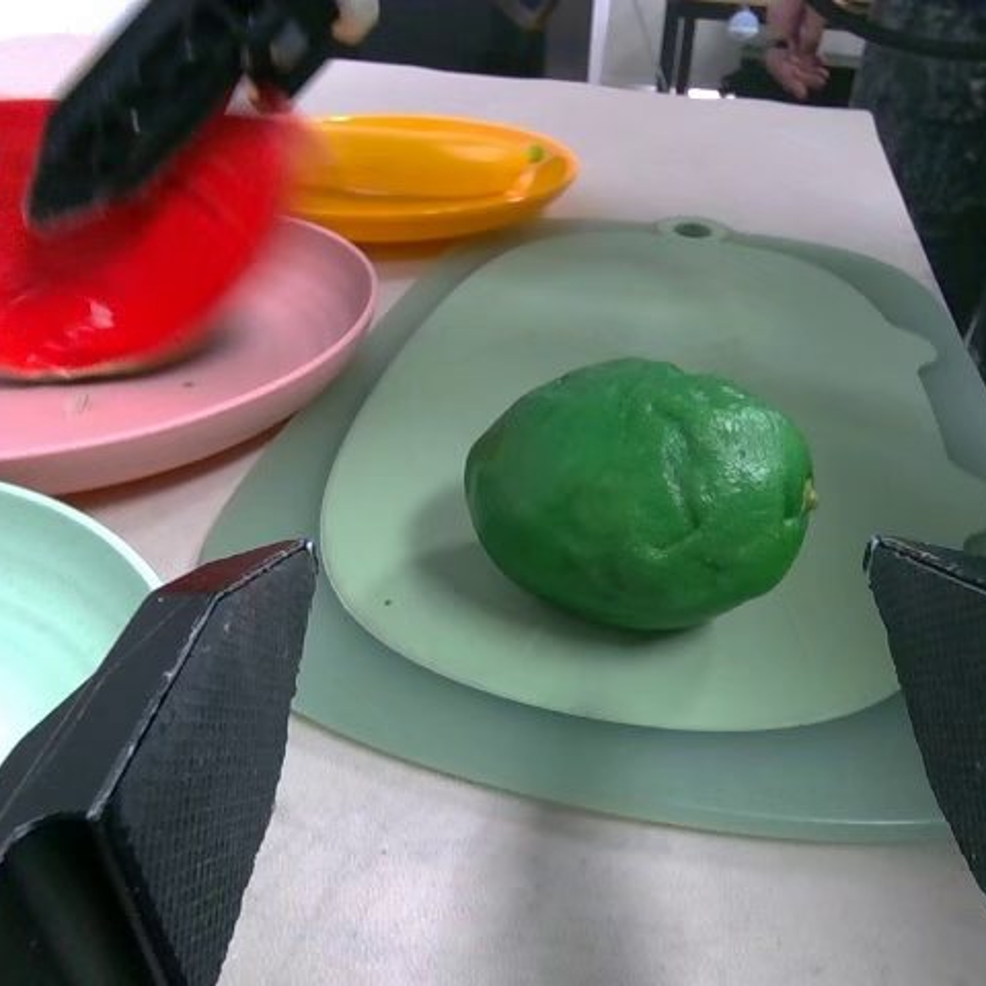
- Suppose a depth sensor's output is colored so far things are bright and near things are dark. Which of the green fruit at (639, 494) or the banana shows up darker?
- the green fruit
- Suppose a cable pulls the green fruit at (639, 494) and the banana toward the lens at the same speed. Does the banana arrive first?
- no
